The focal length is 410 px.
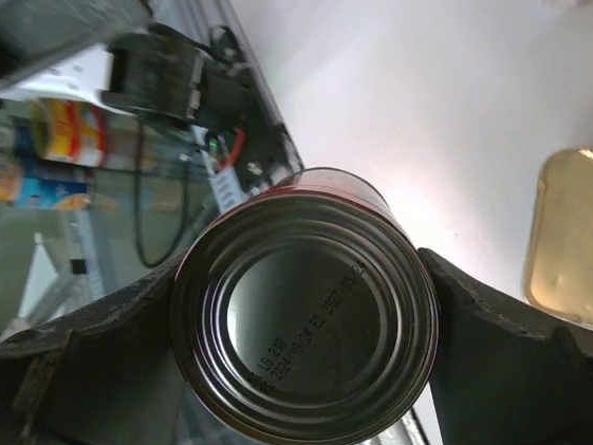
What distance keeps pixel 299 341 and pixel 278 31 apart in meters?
0.419

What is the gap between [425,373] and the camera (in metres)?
0.109

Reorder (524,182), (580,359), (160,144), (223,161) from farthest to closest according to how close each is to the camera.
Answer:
1. (160,144)
2. (223,161)
3. (524,182)
4. (580,359)

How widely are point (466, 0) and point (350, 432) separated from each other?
0.326 meters

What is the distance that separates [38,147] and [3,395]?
702mm

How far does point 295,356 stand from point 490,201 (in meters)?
0.237

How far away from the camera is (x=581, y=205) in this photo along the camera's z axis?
0.711ft

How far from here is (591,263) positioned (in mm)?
213

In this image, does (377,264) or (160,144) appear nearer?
(377,264)

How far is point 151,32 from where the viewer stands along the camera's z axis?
0.366 metres

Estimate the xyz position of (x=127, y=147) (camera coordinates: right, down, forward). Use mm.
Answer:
(-273, -122, 674)

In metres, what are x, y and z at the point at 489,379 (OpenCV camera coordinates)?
(0.040, 0.032, 0.084)

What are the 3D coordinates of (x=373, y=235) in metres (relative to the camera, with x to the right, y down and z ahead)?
(0.020, 0.003, 0.106)

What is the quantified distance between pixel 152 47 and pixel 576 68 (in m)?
0.333

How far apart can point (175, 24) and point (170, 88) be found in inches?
10.93

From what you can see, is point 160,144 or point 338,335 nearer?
point 338,335

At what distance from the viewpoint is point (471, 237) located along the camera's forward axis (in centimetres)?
30.4

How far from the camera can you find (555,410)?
0.062 metres

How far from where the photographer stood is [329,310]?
11.0 cm

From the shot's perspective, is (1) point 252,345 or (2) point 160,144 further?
(2) point 160,144

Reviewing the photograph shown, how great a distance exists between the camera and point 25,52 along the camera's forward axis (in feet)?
0.512

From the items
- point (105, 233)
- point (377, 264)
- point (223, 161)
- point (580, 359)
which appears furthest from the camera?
point (105, 233)

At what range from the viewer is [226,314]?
0.113m
